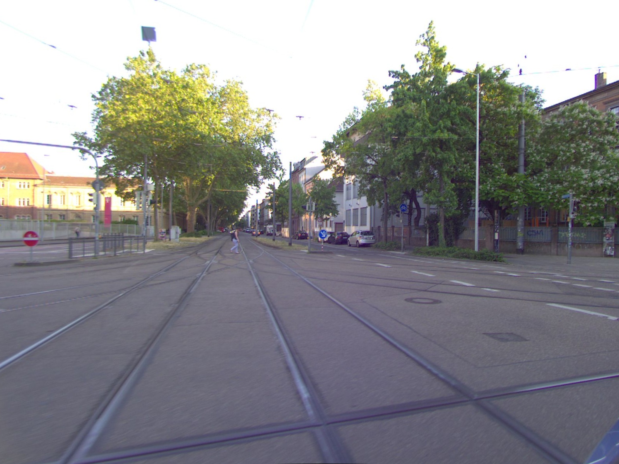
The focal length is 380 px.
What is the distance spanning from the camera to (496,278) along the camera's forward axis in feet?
38.6

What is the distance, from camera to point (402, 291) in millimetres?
9319

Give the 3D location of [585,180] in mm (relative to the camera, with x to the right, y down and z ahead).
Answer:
(15041, -2719, 20314)

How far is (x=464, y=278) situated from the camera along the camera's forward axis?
1162 centimetres

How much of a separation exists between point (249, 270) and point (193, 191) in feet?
165

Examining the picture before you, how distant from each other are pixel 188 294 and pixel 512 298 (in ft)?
24.2

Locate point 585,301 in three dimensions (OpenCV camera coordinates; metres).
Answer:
(6.05, 1.45, 8.18)

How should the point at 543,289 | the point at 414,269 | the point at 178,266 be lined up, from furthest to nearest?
the point at 178,266
the point at 414,269
the point at 543,289

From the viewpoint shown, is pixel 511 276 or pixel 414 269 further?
pixel 414 269

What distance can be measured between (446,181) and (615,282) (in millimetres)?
12780

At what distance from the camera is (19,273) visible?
13.0m

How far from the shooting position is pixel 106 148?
31054 mm

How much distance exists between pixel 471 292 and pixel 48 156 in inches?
1783

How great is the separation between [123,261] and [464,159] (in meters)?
24.4

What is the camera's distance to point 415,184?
84.8ft

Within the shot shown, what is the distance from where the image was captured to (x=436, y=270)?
14.0m

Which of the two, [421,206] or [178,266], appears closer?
[178,266]

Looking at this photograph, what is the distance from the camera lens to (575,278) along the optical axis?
11876 millimetres

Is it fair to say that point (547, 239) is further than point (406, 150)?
Yes

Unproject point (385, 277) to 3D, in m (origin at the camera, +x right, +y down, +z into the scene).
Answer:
(2.45, 1.38, 12.16)

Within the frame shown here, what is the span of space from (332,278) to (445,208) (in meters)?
14.6

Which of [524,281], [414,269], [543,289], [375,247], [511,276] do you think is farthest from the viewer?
[375,247]

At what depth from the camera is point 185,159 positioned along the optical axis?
139 feet
